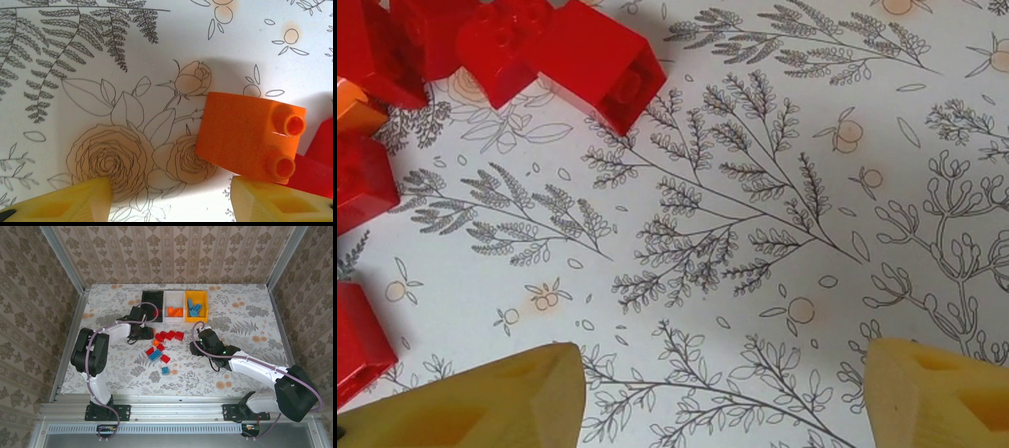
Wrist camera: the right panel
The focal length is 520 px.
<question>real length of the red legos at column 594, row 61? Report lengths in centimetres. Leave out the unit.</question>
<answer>4.9</answer>
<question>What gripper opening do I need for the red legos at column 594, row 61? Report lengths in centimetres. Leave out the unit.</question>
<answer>3.1</answer>
